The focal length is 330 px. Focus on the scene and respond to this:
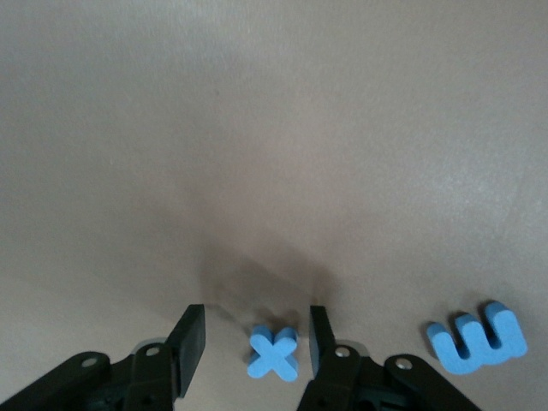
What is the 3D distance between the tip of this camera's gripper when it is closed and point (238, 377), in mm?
25

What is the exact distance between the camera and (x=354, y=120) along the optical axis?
0.138m

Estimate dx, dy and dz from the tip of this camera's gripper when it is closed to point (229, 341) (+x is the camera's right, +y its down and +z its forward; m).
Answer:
(-0.013, 0.003, 0.000)

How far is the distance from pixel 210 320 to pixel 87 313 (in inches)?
2.53

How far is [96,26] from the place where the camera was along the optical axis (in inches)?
5.46

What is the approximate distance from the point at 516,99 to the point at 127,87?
0.161 metres

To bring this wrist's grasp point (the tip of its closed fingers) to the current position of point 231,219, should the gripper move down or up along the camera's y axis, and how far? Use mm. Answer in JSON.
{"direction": "up", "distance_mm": 57}

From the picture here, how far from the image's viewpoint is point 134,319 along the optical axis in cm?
16.6

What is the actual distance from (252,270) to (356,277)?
0.158 feet

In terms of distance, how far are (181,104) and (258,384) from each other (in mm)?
140

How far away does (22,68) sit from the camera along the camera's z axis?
0.145m

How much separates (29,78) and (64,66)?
0.70 inches

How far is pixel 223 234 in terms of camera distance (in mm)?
153

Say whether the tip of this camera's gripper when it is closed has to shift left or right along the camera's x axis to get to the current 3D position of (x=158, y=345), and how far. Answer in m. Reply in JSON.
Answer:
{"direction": "left", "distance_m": 0.032}

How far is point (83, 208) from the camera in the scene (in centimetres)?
15.7

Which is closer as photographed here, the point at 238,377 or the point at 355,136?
the point at 355,136

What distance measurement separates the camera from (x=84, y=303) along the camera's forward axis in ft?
0.548

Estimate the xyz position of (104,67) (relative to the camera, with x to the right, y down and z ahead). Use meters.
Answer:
(-0.075, -0.061, 0.142)

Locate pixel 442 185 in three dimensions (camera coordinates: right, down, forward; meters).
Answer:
(0.070, -0.010, 0.140)

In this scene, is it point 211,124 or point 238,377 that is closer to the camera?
point 211,124

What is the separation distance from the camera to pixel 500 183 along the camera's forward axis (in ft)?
0.452

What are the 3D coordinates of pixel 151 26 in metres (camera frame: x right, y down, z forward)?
(-0.052, -0.076, 0.137)

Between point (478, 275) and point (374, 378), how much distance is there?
7.4 centimetres

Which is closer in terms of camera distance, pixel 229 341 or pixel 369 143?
pixel 369 143

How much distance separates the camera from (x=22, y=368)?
17.9cm
